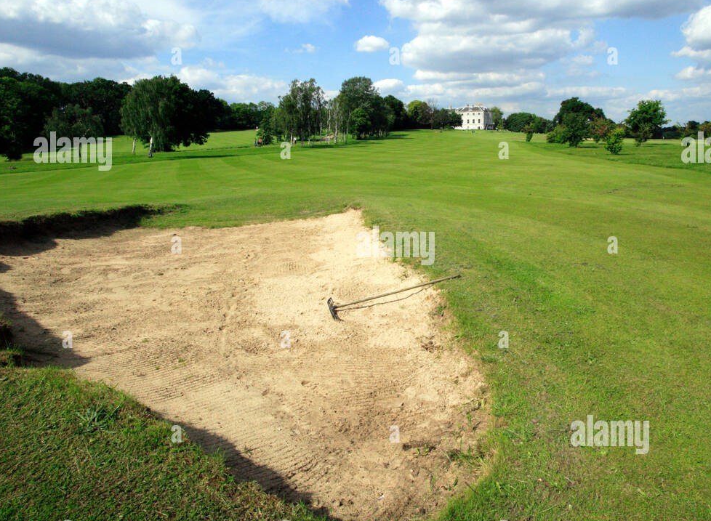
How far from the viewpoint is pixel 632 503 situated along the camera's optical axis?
484 cm

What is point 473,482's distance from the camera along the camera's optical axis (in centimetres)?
575

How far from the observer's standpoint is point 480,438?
6552mm

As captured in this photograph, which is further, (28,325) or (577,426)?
(28,325)

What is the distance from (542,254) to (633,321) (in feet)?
16.1

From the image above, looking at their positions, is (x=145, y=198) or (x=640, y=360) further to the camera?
(x=145, y=198)

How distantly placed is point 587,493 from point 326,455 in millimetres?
3602

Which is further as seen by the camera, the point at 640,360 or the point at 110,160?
the point at 110,160

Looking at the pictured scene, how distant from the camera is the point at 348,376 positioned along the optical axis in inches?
350

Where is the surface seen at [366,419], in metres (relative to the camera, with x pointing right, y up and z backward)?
(0.21, -2.70, -7.59)

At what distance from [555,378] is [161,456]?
5940 mm

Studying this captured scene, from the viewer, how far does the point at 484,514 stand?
16.4ft

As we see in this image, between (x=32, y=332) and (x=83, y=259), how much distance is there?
18.2 feet

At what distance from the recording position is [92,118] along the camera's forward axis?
268 ft

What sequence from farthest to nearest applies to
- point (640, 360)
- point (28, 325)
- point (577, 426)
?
point (28, 325) → point (640, 360) → point (577, 426)

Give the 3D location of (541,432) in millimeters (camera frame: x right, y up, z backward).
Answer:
(2655, -2451, -6146)

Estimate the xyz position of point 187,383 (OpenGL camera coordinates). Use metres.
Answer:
(-3.05, -2.26, -8.53)

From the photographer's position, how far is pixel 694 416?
618 cm

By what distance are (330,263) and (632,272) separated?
8780 mm

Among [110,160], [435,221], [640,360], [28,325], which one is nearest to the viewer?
[640,360]

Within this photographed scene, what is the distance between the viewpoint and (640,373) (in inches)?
285

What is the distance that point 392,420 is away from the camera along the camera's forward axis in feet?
24.7

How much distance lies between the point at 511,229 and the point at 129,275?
13088 mm
